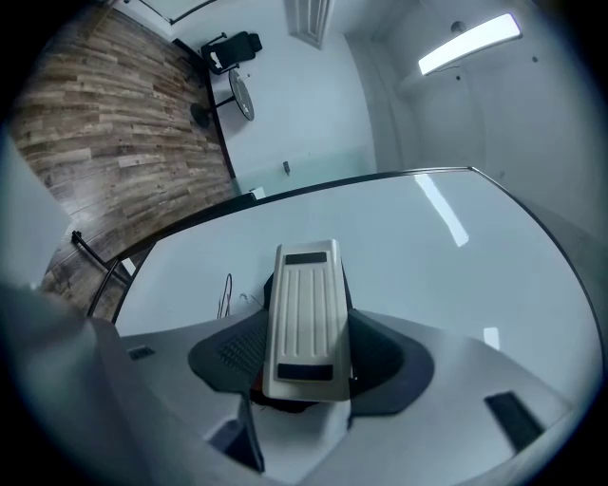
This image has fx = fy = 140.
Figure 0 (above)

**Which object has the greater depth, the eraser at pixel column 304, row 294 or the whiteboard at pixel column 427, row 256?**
whiteboard

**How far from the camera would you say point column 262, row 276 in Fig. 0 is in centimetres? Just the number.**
15

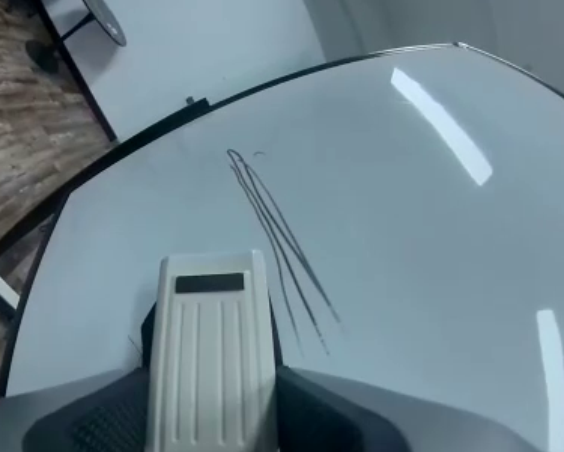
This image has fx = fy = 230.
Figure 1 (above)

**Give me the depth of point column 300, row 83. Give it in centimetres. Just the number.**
36

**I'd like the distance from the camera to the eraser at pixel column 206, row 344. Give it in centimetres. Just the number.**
8

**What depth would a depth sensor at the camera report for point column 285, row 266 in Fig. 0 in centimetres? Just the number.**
10

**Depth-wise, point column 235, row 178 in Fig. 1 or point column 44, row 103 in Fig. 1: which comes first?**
point column 235, row 178 in Fig. 1

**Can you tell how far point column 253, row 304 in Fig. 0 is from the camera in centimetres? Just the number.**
13

